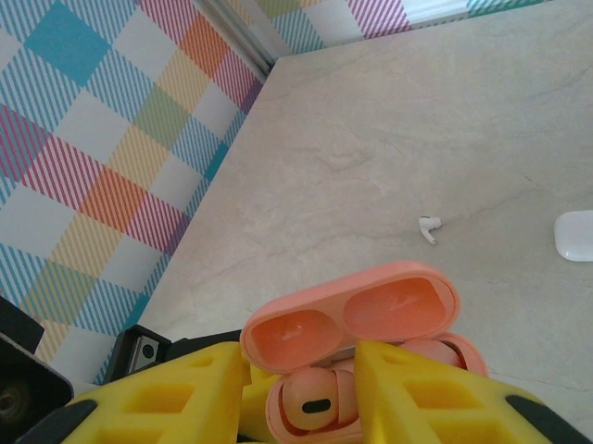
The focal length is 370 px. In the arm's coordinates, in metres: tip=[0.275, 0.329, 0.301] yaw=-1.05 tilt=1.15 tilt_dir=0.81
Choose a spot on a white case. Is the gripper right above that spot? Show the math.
White case: pixel (574, 237)
Spot straight below the gripper: (322, 369)
Error right in the picture ~ 0.110 m
Error up in the picture ~ 0.139 m
Picture right, in the arm's axes = (cos(yaw), sin(yaw)) = (cos(-1.05), sin(-1.05)) = (0.498, -0.867)
Picture up, in the arm's axes = (-sin(yaw), cos(yaw)) = (0.867, 0.498)
Move = error right * picture right + error up * picture up = 0.110 * (0.498, -0.867) + 0.139 * (0.867, 0.498) = (0.175, -0.026) m
Target = tip + move = (0.275, 0.329) + (0.175, -0.026) = (0.450, 0.303) m
Distance to move = sqrt(0.175**2 + (-0.026)**2) = 0.177 m
Lined up (within 0.02 m)? 0.177 >= 0.02, so no
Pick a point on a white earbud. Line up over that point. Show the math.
White earbud: pixel (429, 226)
Spot straight below the gripper: (322, 369)
Error right in the picture ~ -0.003 m
Error up in the picture ~ 0.198 m
Picture right, in the arm's axes = (cos(yaw), sin(yaw)) = (cos(-1.05), sin(-1.05)) = (0.498, -0.867)
Picture up, in the arm's axes = (-sin(yaw), cos(yaw)) = (0.867, 0.498)
Move = error right * picture right + error up * picture up = -0.003 * (0.498, -0.867) + 0.198 * (0.867, 0.498) = (0.170, 0.101) m
Target = tip + move = (0.275, 0.329) + (0.170, 0.101) = (0.445, 0.430) m
Distance to move = sqrt(0.170**2 + 0.101**2) = 0.198 m
Lined up before the move (within 0.02 m)? 0.198 >= 0.02, so no
